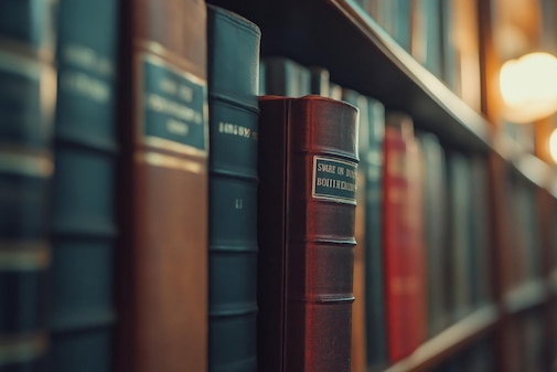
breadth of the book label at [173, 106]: 1.6 inches
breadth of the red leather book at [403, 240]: 1.4 inches
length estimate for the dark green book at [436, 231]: 8.7 inches
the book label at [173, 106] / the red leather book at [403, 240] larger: the red leather book
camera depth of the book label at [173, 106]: 28.2 inches
